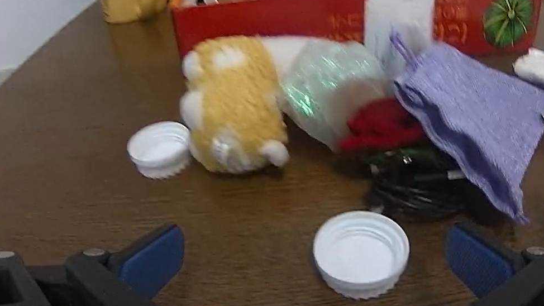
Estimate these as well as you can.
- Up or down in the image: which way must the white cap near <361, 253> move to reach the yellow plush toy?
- Up
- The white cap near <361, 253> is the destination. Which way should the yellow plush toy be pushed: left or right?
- Right
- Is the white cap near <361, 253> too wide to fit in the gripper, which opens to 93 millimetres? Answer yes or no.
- No
